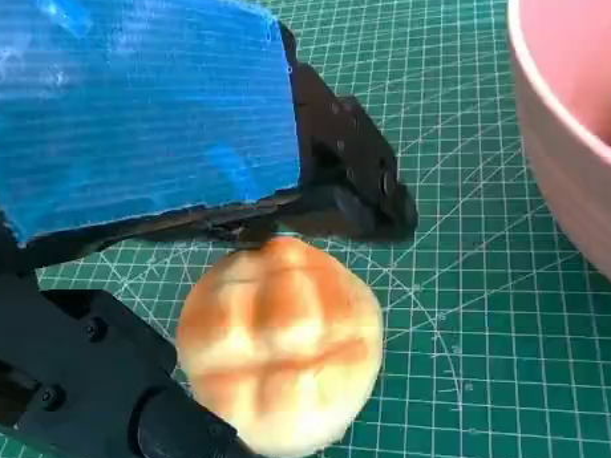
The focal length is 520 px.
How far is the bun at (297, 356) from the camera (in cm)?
18.2
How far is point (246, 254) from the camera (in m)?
0.189
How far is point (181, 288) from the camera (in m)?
0.241
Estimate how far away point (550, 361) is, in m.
0.190
